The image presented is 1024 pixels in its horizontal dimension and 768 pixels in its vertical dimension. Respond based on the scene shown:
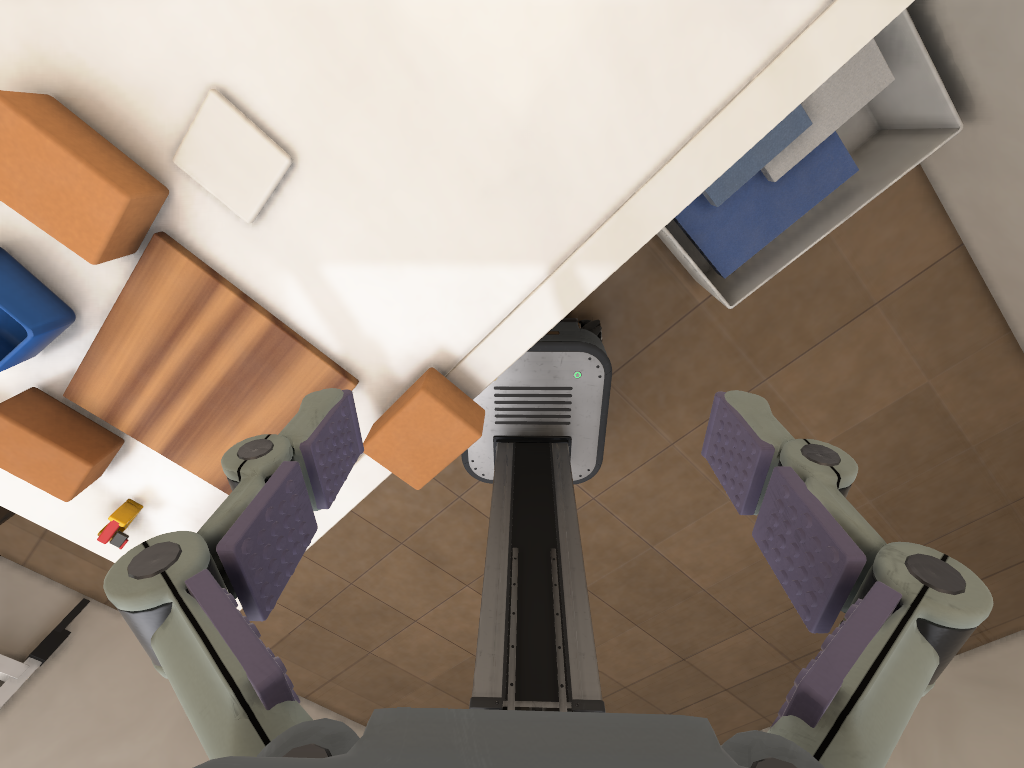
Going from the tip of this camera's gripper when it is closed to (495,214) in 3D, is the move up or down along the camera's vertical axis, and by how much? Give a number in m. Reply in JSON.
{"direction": "up", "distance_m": 0.161}

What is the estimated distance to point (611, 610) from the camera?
6.638ft

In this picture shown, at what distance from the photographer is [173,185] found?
15.59 inches

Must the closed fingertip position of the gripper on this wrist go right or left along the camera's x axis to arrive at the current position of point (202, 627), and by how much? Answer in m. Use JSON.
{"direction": "left", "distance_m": 0.053}

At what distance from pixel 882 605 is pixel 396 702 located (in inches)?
117.47

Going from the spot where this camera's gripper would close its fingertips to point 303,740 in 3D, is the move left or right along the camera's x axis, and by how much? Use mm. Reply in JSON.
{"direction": "left", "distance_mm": 31}

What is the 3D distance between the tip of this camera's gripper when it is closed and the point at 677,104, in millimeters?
341

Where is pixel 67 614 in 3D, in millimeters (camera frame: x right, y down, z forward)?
(-1952, 1012, 1990)

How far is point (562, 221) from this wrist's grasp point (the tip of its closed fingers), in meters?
0.307

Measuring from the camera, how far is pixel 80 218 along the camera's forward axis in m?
0.363

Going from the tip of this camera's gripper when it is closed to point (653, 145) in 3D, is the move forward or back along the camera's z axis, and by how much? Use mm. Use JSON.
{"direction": "forward", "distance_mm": 232}

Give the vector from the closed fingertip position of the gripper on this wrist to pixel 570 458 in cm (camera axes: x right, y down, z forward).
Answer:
(16.3, 20.4, 116.6)

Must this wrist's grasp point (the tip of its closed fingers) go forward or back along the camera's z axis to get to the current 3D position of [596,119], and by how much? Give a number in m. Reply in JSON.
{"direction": "forward", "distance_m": 0.224}

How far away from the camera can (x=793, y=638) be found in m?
2.084

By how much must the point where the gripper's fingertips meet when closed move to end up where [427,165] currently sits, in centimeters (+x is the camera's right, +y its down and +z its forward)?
(-7.7, -19.6, 24.3)

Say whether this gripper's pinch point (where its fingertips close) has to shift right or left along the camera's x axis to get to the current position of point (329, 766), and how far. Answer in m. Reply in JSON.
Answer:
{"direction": "left", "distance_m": 0.023}

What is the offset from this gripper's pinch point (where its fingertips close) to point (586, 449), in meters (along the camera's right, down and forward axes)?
(0.207, 0.176, 1.157)

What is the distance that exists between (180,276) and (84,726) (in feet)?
8.114

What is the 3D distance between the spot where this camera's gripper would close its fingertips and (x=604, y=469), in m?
1.569

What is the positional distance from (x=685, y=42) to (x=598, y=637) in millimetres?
2308
